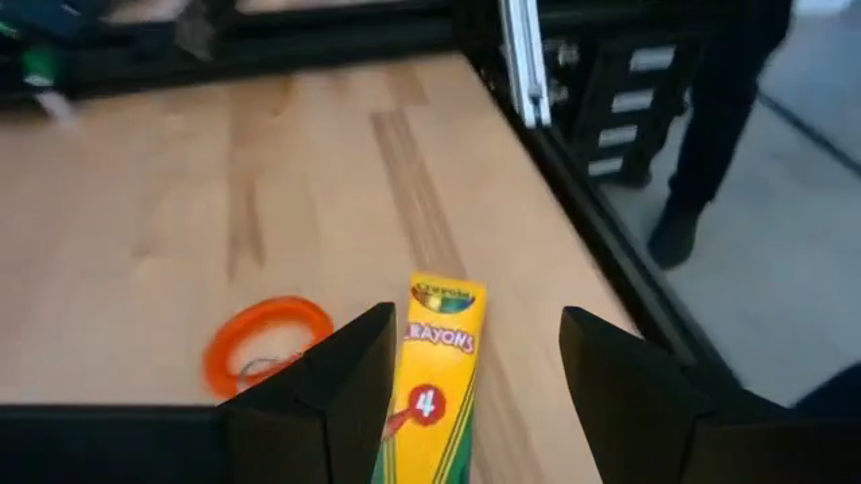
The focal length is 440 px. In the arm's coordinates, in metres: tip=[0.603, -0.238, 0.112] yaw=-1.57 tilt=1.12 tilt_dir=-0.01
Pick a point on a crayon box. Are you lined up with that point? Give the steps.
Crayon box: at (433, 383)
Spot straight below the gripper: (455, 432)
Offset right in the image ≈ -0.009 m
Offset up in the image ≈ 0.017 m
Image right, in the arm's axes = (cos(yaw), sin(yaw)) = (cos(-1.57), sin(-1.57)) = (0.001, -1.000)
Image up, in the arm's axes = (-sin(yaw), cos(yaw)) = (1.000, 0.001)
Move = offset right * image right + offset up * image up = -0.009 * (0.001, -1.000) + 0.017 * (1.000, 0.001) = (0.017, 0.009) m
Target = tip + move = (0.603, -0.238) + (0.017, 0.009) = (0.620, -0.229) m
Length of the move = sqrt(0.017^2 + 0.009^2) = 0.019 m
Lined up (within 0.02 m)? 0.019 < 0.02, so yes
